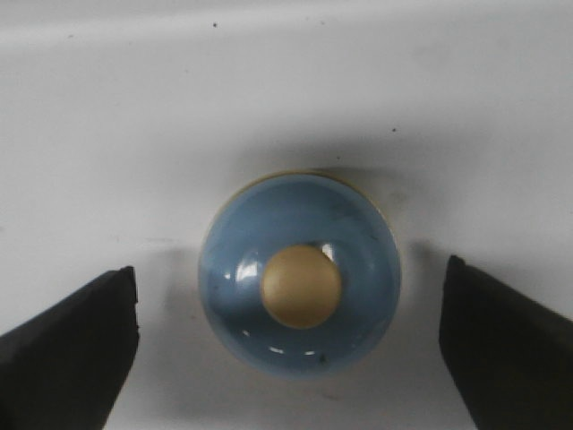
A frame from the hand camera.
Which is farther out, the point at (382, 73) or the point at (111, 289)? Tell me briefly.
the point at (382, 73)
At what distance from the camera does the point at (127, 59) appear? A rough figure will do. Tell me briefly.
Maybe 156 mm.
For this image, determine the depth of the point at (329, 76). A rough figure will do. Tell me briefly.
Estimated at 154 mm.
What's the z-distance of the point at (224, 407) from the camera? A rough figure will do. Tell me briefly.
Somewhere near 149 mm.
